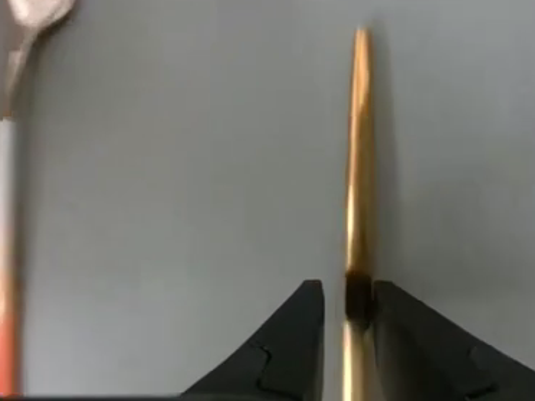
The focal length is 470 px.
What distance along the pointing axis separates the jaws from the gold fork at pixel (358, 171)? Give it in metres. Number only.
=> 0.007
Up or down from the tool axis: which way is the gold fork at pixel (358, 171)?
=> up
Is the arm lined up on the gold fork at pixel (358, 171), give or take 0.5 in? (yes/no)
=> no
